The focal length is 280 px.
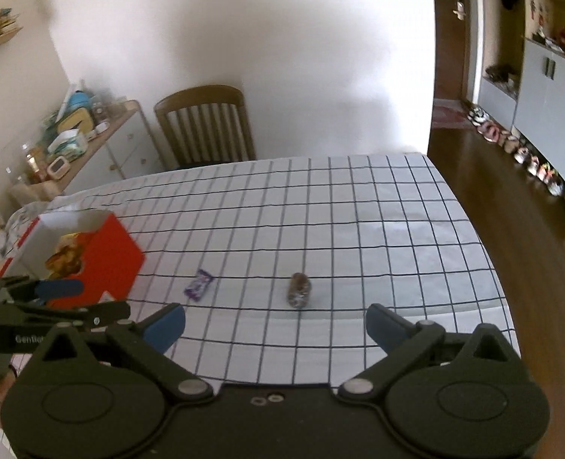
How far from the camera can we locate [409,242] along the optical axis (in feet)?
1.17

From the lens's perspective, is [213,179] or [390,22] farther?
[390,22]

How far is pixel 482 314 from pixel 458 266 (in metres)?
0.08

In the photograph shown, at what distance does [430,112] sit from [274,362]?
116.4 centimetres

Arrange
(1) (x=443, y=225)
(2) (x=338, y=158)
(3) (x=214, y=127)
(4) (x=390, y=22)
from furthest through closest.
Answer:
(3) (x=214, y=127) → (4) (x=390, y=22) → (2) (x=338, y=158) → (1) (x=443, y=225)

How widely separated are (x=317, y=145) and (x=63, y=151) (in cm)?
102.2

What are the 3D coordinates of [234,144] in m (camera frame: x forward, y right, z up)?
(1.102, -0.195, 0.349)

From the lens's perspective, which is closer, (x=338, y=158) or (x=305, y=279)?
(x=305, y=279)

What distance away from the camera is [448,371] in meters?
0.06

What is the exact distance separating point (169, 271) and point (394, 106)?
1049 mm

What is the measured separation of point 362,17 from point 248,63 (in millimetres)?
465

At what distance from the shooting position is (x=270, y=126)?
1.13m

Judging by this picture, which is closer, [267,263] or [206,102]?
[267,263]

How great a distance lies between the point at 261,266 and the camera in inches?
14.60

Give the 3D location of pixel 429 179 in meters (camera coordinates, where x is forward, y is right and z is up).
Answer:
(0.437, 0.256, 0.089)

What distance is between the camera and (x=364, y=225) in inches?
15.39

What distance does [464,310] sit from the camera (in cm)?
27.3

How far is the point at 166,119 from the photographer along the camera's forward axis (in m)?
1.07

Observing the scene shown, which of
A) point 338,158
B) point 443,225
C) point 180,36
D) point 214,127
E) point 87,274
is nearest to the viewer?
point 87,274

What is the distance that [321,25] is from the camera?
802mm

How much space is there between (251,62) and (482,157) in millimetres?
1770

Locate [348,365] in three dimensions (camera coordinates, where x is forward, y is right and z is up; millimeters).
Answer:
(262, 69, -141)

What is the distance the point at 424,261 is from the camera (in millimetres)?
331
